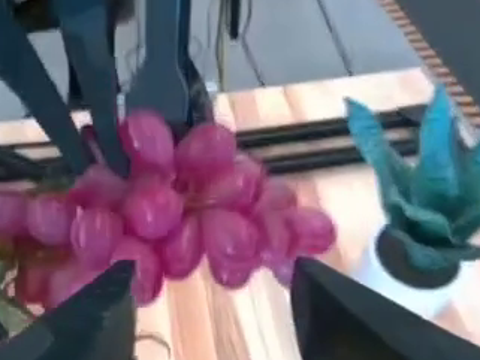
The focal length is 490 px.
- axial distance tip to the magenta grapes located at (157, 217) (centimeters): 5.3
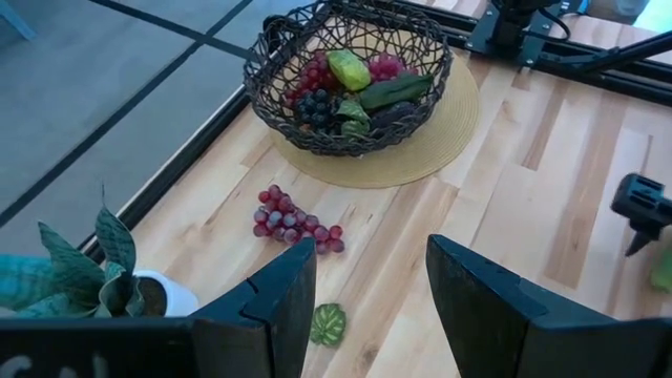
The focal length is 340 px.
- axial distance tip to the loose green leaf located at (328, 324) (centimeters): 23.5
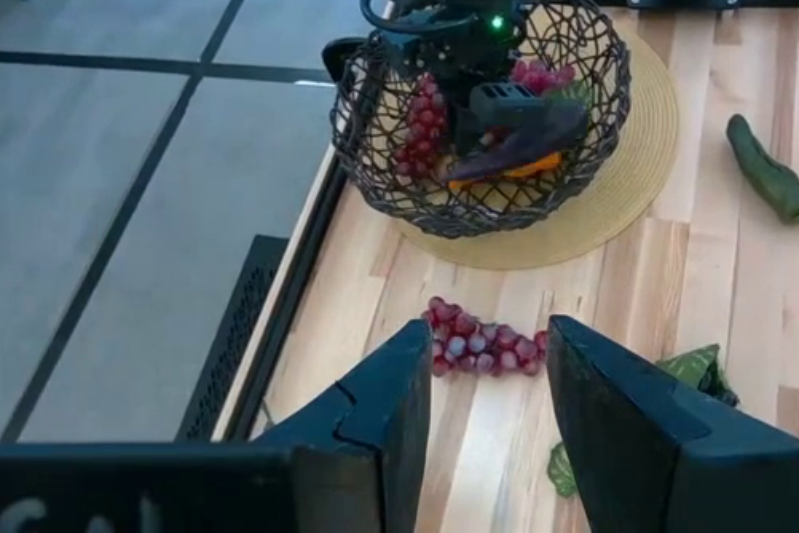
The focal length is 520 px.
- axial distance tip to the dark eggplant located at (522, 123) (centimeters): 33.6
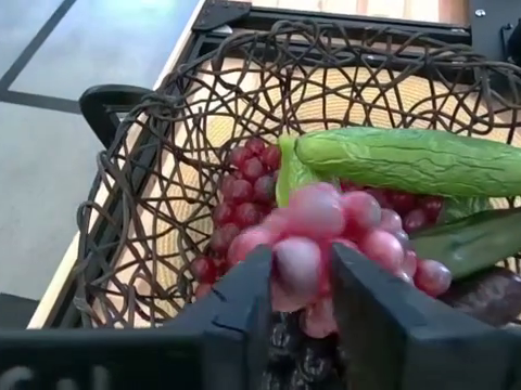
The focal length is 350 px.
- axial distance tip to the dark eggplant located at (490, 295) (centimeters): 7.8
